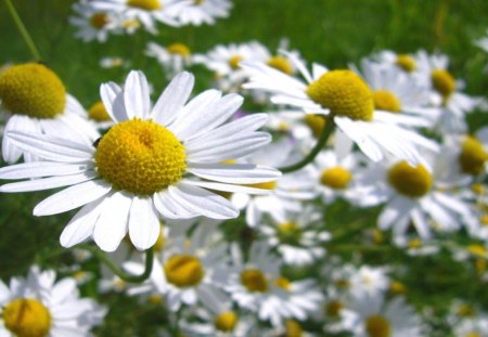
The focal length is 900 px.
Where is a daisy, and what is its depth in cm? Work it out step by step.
Location: (341, 107)
Edges: (243, 62), (436, 148)
Size in pixels = sqrt((436 - 243)^2 + (148 - 62)^2) = 211 px
Actual size ≈ 3.5 cm
Distance = focal length * actual size / size in pixels = 900 * 3.5 / 211 = 14.9 cm
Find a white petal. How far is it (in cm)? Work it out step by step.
Location: (73, 197)
Edges: (34, 212), (111, 184)
Size in pixels = sqrt((111 - 34)^2 + (212 - 184)^2) = 82 px
Actual size ≈ 1.1 cm
Distance = focal length * actual size / size in pixels = 900 * 1.1 / 82 = 12.1 cm
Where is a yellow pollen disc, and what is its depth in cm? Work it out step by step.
Location: (140, 157)
Edges: (97, 151), (185, 164)
Size in pixels = sqrt((185 - 97)^2 + (164 - 151)^2) = 89 px
Actual size ≈ 1.2 cm
Distance = focal length * actual size / size in pixels = 900 * 1.2 / 89 = 12.1 cm
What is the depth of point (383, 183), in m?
0.198
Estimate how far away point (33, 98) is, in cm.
14.6
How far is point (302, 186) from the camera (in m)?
0.188
